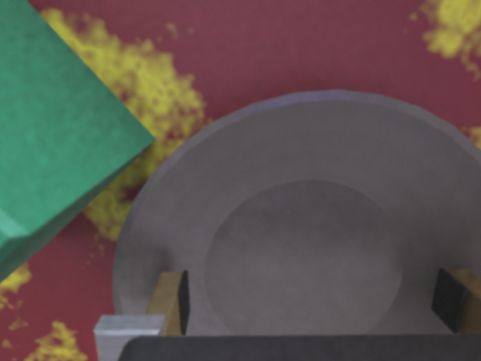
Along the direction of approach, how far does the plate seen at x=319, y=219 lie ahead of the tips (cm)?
1.1 centimetres.
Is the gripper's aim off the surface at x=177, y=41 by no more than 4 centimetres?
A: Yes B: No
B
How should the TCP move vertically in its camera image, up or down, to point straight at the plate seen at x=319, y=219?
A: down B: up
B
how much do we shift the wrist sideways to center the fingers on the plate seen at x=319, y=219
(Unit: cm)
Right by 0.4 centimetres.
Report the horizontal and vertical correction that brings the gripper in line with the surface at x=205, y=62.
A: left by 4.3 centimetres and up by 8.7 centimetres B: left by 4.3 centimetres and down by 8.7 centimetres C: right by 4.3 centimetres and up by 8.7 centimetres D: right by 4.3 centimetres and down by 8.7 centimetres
A
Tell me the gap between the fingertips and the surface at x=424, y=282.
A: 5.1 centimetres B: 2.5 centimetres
A
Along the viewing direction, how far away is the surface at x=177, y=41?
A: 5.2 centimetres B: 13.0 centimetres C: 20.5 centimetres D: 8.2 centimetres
B
